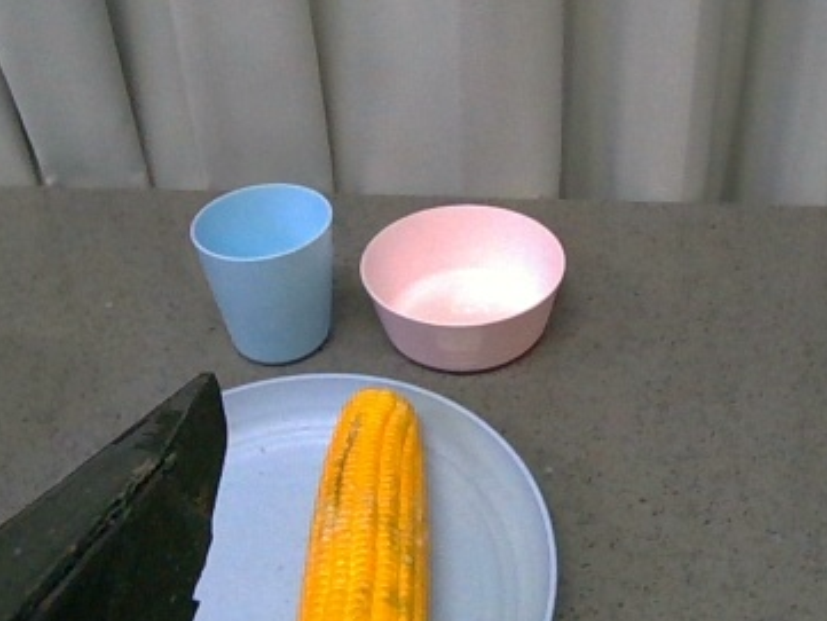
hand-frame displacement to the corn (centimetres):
left by 6.3, down by 23.1, forward by 15.1
